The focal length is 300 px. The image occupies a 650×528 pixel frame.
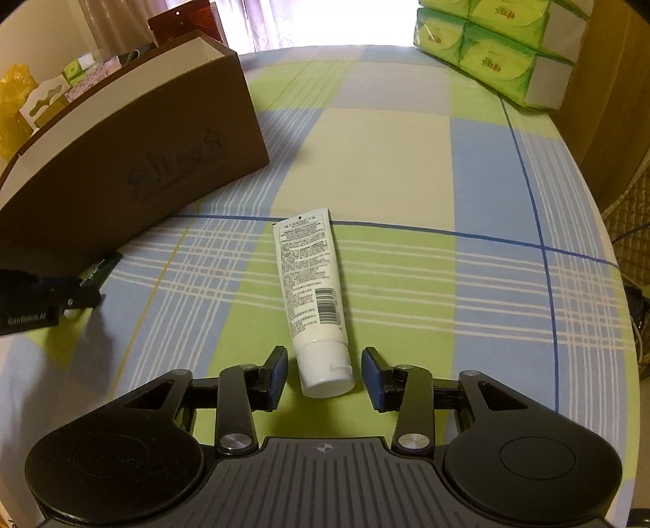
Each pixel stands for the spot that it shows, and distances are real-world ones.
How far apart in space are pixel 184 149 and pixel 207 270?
0.103 meters

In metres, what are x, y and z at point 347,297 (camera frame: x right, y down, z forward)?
(0.015, 0.012, 0.192)

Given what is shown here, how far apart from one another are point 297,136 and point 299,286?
0.205 metres

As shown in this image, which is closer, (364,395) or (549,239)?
(364,395)

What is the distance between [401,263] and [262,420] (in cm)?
13.3

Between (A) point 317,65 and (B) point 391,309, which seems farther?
(A) point 317,65

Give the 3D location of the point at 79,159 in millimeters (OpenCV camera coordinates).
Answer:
(-188, -92, 163)

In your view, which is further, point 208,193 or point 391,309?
point 208,193

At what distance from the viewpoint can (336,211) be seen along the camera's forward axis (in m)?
0.229

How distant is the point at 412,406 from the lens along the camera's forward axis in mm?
72

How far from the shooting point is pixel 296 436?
151 mm

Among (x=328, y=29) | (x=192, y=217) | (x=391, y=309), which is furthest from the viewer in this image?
(x=328, y=29)

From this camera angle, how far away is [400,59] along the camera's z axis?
1.259 ft

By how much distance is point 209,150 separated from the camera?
226 mm

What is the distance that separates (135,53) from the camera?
96.2cm

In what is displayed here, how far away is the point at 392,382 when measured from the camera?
0.096 m

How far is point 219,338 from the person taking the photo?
0.618 feet

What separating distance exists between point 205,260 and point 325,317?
0.424ft

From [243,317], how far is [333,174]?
14.3 centimetres

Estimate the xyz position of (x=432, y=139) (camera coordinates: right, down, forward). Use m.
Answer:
(0.107, -0.138, 0.263)

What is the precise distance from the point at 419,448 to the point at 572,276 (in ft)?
0.677

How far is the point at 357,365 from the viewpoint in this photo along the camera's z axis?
0.167 m

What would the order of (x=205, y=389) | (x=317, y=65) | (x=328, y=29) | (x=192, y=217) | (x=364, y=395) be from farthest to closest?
(x=328, y=29) > (x=317, y=65) > (x=192, y=217) > (x=364, y=395) > (x=205, y=389)
